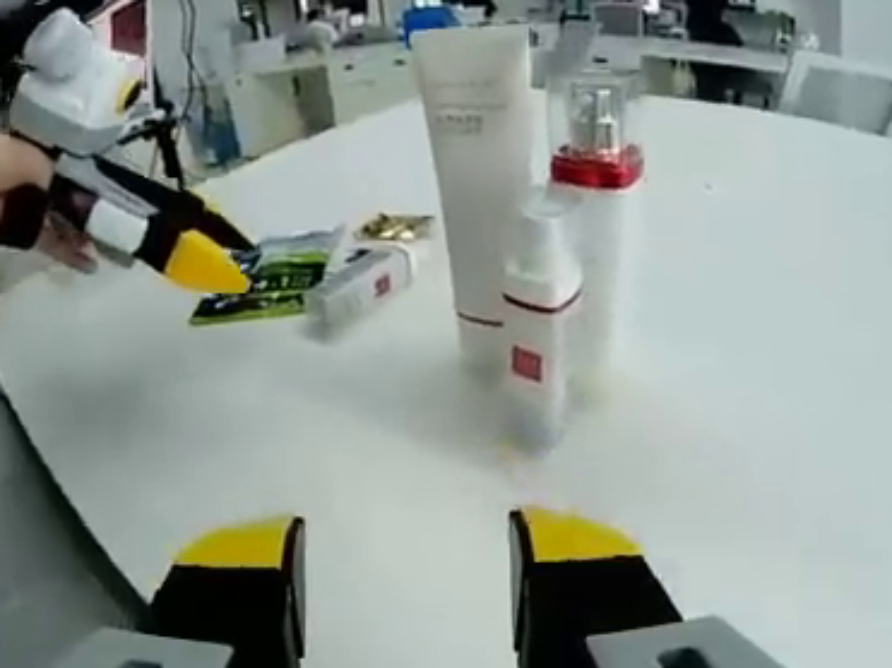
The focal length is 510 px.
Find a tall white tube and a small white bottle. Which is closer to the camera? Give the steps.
Tall white tube: pixel (474, 70), depth ≈ 21.7 cm
Small white bottle: pixel (544, 287), depth ≈ 19.2 cm
Depths: 19.2 < 21.7
Answer: small white bottle
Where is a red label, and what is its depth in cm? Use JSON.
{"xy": [522, 364], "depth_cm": 21.5}
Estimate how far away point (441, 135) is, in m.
0.242
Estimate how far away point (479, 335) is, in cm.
28.5
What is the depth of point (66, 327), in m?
0.424
